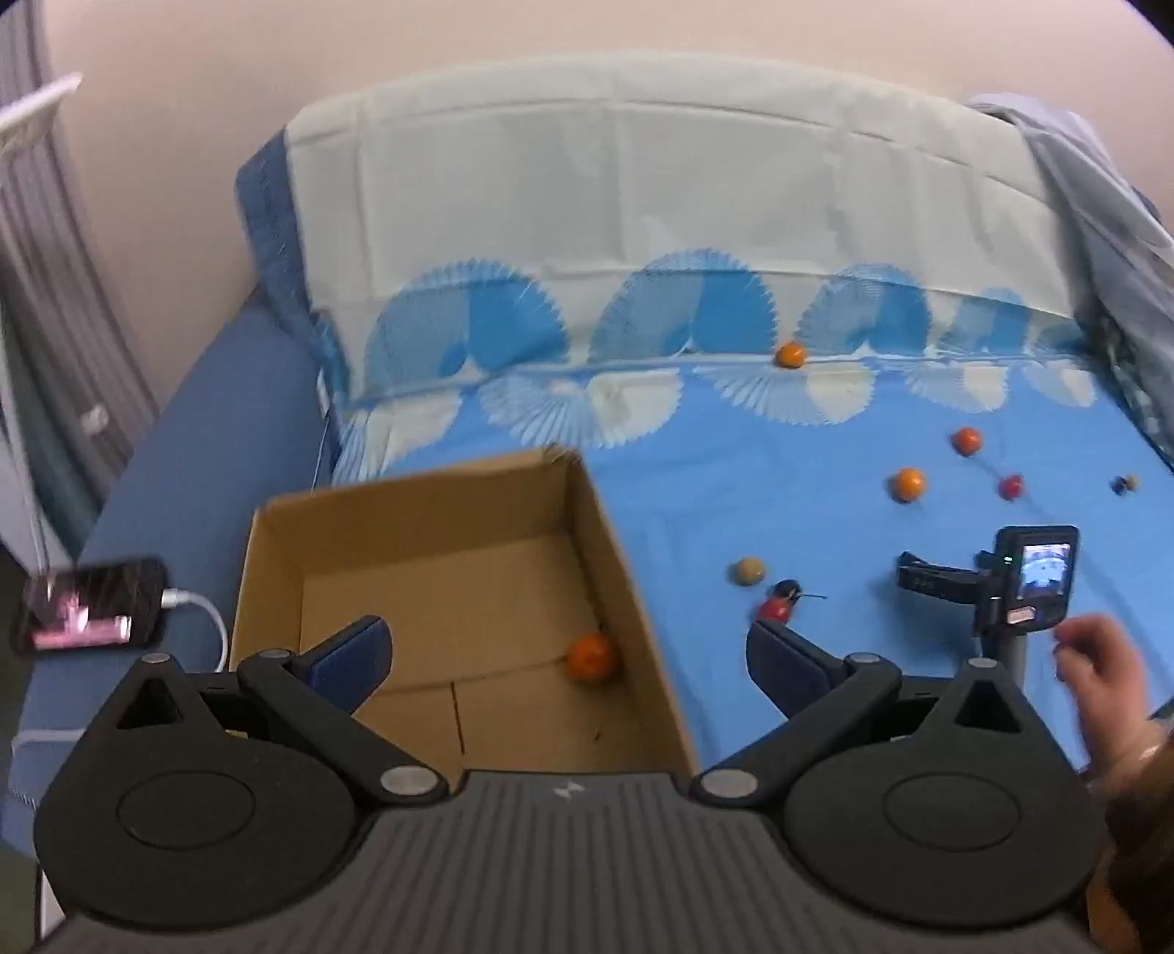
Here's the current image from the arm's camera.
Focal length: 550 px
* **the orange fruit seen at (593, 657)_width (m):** 0.038
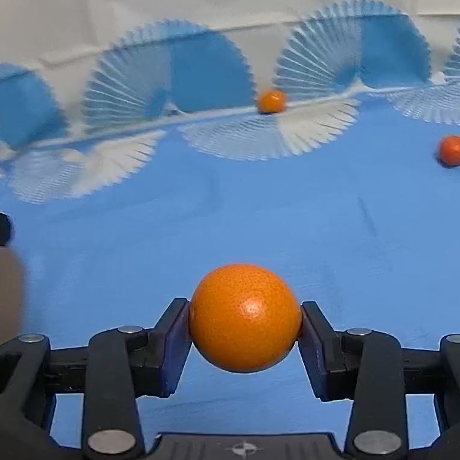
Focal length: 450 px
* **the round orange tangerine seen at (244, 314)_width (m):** 0.030
